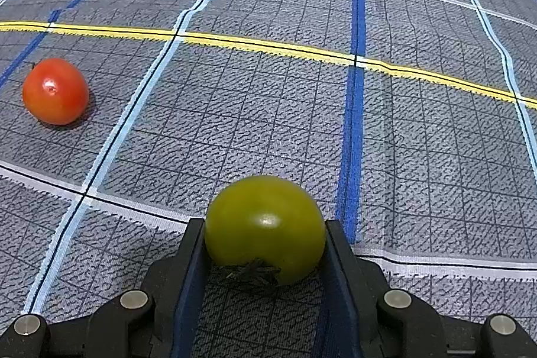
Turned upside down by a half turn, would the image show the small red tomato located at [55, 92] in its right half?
yes

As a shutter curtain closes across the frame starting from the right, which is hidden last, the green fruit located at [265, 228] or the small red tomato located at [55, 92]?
the small red tomato

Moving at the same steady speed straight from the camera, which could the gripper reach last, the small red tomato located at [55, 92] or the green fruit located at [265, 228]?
the small red tomato

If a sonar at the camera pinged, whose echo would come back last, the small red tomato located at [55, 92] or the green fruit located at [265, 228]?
the small red tomato

